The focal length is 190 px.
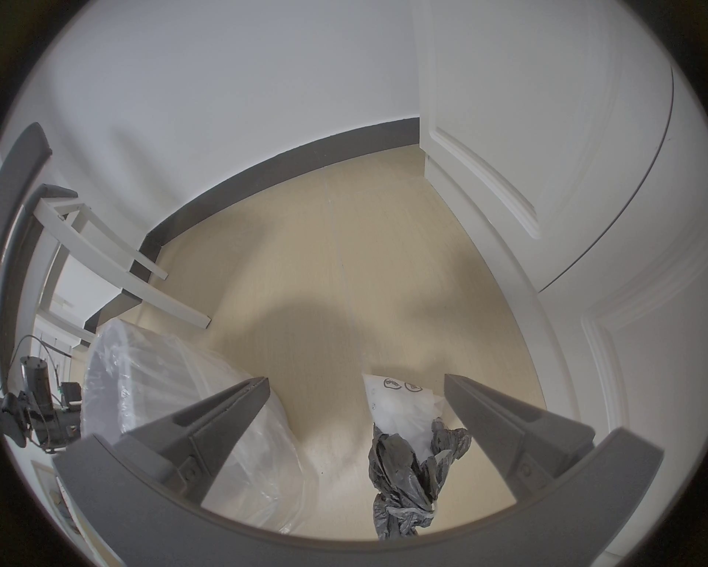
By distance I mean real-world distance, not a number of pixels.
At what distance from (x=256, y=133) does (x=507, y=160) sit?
2.004 ft

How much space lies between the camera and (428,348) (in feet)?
0.882

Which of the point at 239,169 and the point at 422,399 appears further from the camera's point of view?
the point at 239,169

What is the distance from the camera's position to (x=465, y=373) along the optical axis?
24.0cm

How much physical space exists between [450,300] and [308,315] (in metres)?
0.246

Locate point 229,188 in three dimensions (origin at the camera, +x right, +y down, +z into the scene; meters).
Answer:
(-0.431, -0.328, 0.542)

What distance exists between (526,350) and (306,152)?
28.55 inches

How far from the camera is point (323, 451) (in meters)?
0.225

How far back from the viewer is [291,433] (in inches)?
9.48

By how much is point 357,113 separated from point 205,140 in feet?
1.505

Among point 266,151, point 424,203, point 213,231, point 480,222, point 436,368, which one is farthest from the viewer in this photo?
point 213,231

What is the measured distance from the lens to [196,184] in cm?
48.8

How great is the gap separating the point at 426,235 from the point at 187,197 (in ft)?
2.601

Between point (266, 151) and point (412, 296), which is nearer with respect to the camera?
point (412, 296)

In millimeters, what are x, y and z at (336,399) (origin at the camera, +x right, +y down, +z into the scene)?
(-28, 173, 261)

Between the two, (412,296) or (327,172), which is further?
(327,172)

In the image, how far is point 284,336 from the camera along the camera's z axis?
32.5 cm

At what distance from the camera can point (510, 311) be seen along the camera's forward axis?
0.260 m

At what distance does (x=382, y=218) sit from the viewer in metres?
0.407

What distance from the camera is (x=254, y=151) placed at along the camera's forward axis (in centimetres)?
47.1

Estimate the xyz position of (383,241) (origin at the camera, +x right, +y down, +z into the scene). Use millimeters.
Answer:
(59, -86, 377)

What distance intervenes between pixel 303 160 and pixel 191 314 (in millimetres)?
537

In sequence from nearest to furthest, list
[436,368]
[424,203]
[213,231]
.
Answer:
[436,368]
[424,203]
[213,231]
